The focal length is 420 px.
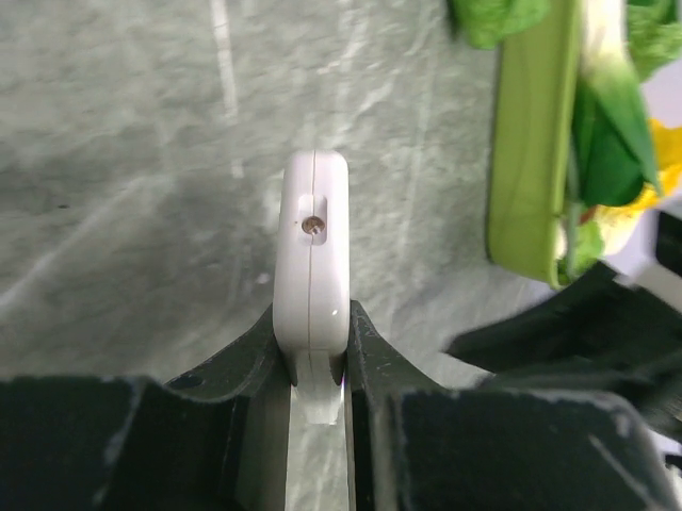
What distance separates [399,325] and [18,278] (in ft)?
0.87

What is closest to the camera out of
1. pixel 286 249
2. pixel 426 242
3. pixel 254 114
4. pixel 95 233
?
pixel 286 249

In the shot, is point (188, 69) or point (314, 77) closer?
point (188, 69)

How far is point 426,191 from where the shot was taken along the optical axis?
1.163 feet

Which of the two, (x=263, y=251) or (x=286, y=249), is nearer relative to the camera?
(x=286, y=249)

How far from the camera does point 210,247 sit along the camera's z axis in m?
0.19

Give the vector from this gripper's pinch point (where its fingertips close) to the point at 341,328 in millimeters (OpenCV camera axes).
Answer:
(6, -2, -55)

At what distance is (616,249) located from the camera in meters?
0.58

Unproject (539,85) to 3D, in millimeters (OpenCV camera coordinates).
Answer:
(205, -177, 423)

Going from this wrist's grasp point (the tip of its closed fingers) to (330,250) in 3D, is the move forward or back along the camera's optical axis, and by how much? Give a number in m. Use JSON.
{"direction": "back", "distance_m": 0.050}

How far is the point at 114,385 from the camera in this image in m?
0.03

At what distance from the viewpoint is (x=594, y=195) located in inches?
15.83

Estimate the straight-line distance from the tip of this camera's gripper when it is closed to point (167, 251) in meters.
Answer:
0.07

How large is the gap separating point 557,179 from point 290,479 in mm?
427

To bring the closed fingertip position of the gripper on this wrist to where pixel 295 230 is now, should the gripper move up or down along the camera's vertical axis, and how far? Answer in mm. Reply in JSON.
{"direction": "up", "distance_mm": 24}

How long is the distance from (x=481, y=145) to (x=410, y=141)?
16.0cm

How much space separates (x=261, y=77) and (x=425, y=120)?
0.18 meters

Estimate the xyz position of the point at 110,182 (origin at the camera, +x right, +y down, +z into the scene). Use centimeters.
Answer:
(-8.3, -2.7, 14.9)

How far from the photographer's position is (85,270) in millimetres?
146

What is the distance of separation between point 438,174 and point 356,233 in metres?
0.13

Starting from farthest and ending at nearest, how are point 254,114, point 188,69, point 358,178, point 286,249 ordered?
point 358,178 → point 254,114 → point 188,69 → point 286,249

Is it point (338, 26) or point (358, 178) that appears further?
point (358, 178)

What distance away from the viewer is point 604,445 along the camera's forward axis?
33 millimetres

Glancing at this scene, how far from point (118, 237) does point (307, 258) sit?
0.09m

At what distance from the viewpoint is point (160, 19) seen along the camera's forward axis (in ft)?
0.51

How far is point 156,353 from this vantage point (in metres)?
0.17

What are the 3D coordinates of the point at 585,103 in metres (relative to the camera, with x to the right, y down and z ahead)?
(0.236, -0.148, 0.396)
